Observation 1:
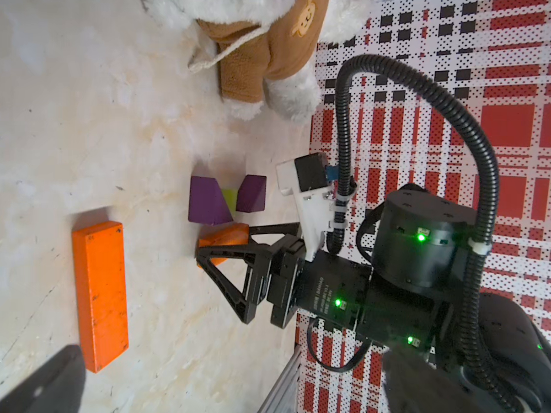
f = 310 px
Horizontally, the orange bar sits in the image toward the left.
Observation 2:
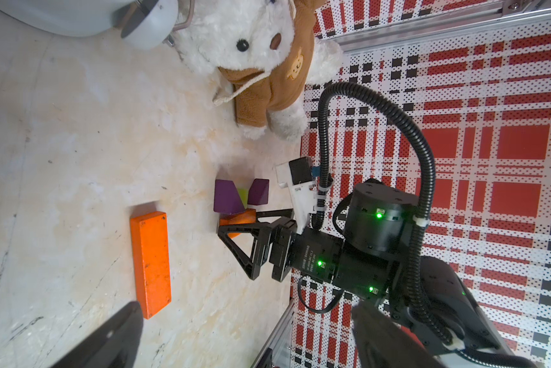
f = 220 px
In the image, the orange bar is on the left.
